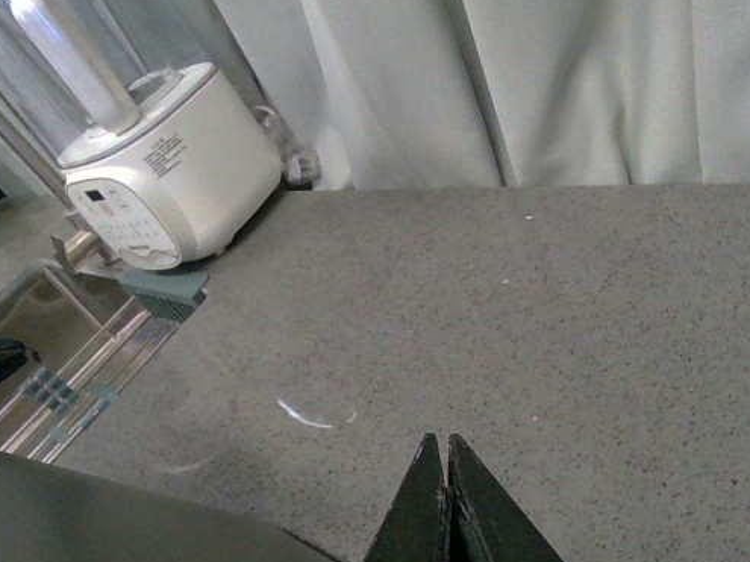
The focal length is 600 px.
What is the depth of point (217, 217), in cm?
69.2
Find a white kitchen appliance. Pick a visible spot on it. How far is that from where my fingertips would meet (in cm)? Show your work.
Where the fingertips would meet: pixel (425, 448), depth: about 10.0 cm
White kitchen appliance: pixel (68, 26), depth: about 57.2 cm
Forward = object depth - fingertip depth = 57.2 - 10.0 = 47.2 cm
Right of the fingertips: about -30.4 cm
Down from the fingertips: about -29.8 cm
Total distance = sqrt(forward^2 + right^2 + down^2) = sqrt(47.2^2 + (-30.4)^2 + (-29.8)^2) = 63.6 cm
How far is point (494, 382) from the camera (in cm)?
40.3
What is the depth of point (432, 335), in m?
0.463
